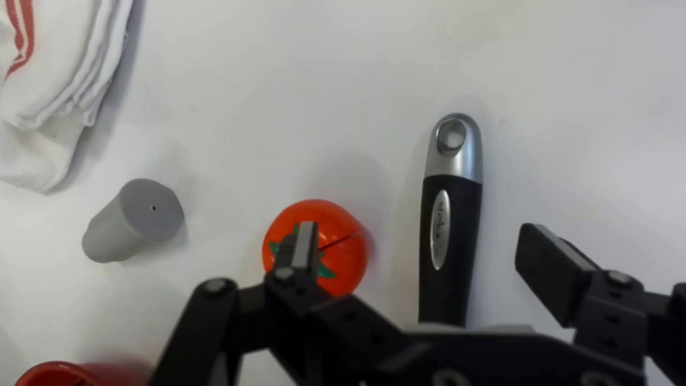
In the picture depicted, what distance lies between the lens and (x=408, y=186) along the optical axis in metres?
0.229

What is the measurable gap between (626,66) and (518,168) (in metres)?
0.066

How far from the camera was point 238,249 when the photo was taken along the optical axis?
0.278m

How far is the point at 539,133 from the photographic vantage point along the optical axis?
0.202 metres

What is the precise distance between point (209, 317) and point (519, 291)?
0.173 metres

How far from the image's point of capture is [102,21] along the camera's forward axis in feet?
0.914

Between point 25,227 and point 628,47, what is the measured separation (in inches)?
18.85

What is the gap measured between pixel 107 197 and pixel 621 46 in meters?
0.360

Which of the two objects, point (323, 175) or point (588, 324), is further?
point (323, 175)

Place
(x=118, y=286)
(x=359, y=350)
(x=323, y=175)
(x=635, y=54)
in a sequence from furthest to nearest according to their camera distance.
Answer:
1. (x=118, y=286)
2. (x=323, y=175)
3. (x=635, y=54)
4. (x=359, y=350)

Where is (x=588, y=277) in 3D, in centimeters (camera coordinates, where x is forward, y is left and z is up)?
(11.6, -7.3, -2.5)

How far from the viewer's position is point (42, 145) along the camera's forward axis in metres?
0.323

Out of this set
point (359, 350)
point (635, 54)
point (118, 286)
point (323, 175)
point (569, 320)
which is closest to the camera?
point (359, 350)

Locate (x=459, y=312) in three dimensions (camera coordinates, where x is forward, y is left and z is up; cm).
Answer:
(19.8, -5.9, -6.0)

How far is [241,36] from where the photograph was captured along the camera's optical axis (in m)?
0.264

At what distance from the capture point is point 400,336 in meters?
0.084

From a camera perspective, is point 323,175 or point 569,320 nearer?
point 569,320

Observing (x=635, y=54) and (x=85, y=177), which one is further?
(x=85, y=177)

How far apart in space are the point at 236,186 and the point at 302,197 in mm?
52

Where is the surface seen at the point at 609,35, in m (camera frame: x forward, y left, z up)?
(0.188, -0.127, 0.075)

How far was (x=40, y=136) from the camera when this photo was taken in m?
0.319

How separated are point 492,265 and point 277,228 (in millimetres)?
120

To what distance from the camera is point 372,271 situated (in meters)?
0.242
